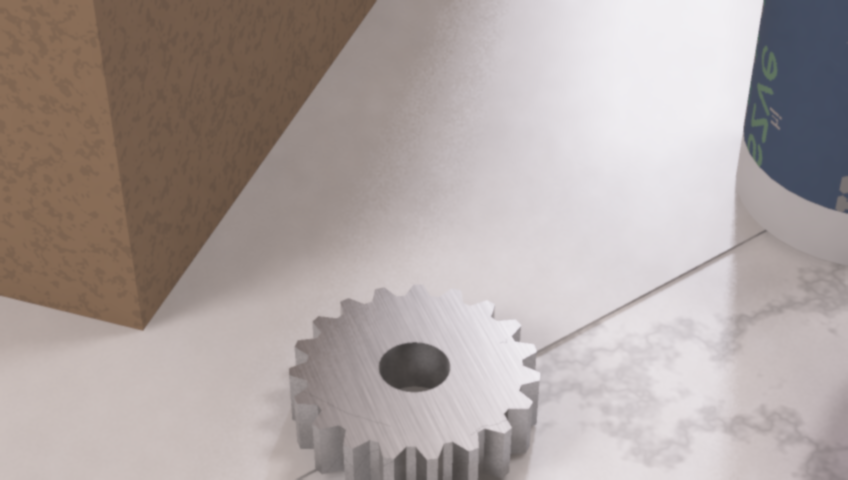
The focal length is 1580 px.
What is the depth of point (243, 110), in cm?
38.7
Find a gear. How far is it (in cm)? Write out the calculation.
Position in the image: (414, 354)
Opposite edges: (290, 382), (539, 382)
Span in the image = 539 - 290 = 249 px
Real span ≈ 5.2 cm
Depth = focal length × real span / span in the image = 1580 × 5.2 / 249 = 33.0 cm
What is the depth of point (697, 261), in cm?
37.7
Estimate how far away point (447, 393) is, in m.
0.323
